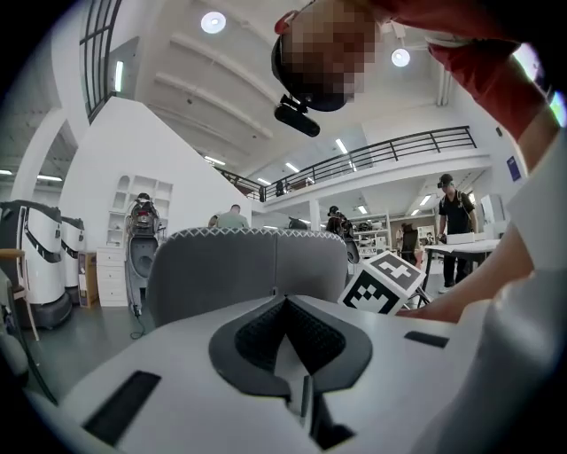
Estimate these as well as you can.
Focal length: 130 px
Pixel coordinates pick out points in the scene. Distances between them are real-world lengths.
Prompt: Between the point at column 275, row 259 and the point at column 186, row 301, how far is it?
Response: Roughly 12.0 cm.

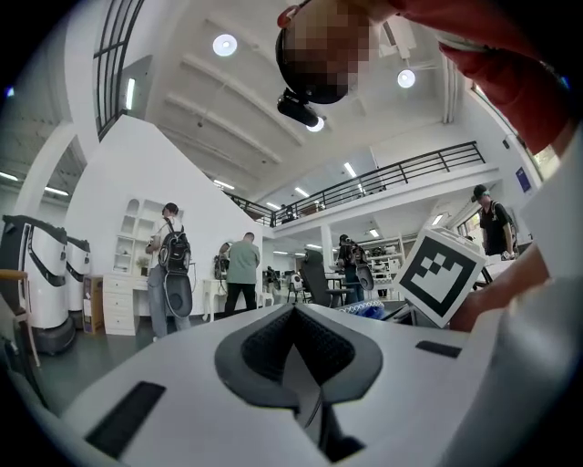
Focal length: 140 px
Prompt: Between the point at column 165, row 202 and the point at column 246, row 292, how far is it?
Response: Roughly 204.1 cm.

